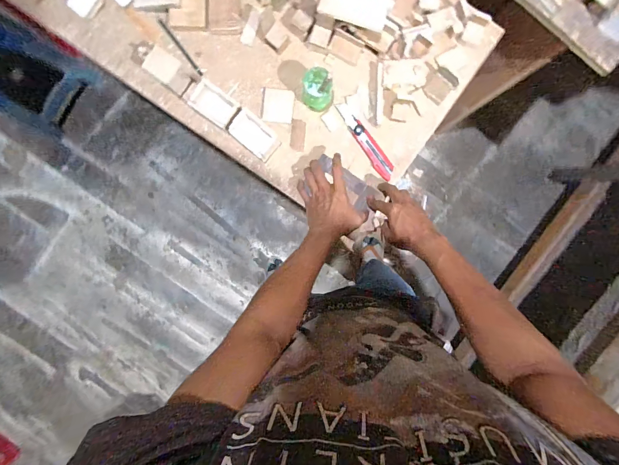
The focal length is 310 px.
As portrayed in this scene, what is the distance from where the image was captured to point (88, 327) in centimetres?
145.0

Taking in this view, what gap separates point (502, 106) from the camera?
1.555 meters

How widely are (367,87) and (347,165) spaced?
0.169 meters

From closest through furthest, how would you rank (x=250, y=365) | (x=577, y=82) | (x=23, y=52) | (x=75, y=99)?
(x=250, y=365) < (x=23, y=52) < (x=75, y=99) < (x=577, y=82)

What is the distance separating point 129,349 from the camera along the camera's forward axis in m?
1.489

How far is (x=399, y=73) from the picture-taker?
0.635 meters

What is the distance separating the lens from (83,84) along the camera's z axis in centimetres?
137.9

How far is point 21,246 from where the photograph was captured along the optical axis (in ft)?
4.622

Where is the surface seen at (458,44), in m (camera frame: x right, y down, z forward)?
(0.313, -0.395, 0.656)

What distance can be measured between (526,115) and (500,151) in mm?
247

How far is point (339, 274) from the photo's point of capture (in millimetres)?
1495

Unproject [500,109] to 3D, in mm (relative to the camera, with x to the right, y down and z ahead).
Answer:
(947, -610, 1548)

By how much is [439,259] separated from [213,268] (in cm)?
119.9

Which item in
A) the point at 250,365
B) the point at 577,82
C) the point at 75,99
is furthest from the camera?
the point at 577,82

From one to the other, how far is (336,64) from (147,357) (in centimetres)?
152.9

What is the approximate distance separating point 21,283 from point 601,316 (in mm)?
2236

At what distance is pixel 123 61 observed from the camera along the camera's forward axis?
643mm

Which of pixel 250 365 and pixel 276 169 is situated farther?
pixel 276 169

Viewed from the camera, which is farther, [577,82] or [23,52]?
[577,82]

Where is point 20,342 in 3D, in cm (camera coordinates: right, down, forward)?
(-129.7, 49.2, 139.9)

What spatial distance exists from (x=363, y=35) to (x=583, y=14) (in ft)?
1.523

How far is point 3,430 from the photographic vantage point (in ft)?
4.415

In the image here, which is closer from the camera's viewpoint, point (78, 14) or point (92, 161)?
point (78, 14)
